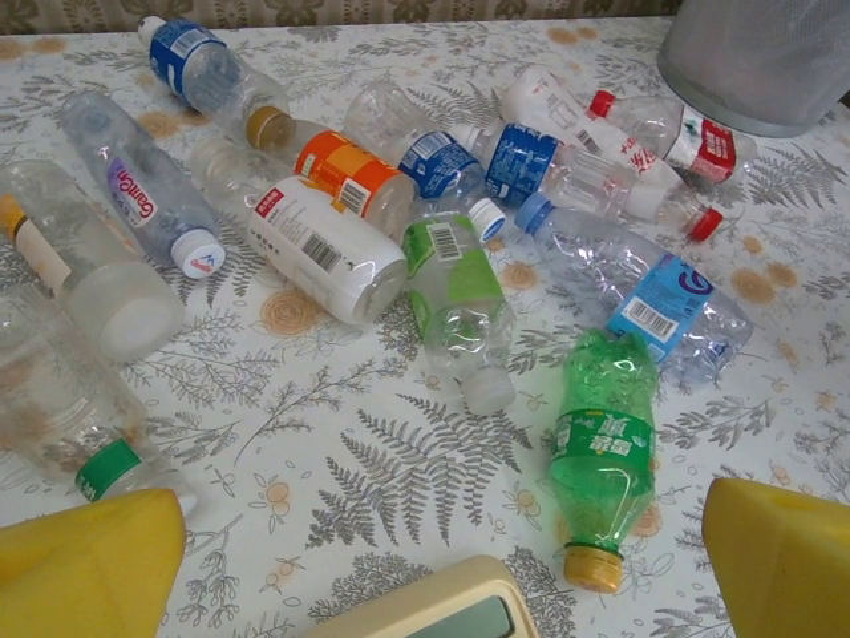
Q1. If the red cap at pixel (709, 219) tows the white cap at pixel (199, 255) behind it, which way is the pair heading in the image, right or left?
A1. right

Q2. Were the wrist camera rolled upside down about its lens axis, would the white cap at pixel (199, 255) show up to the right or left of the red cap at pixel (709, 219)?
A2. right

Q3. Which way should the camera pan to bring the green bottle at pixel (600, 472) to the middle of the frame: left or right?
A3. right

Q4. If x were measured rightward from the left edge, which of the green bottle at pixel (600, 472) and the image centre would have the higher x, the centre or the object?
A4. the object

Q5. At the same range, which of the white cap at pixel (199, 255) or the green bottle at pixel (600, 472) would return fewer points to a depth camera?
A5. the white cap

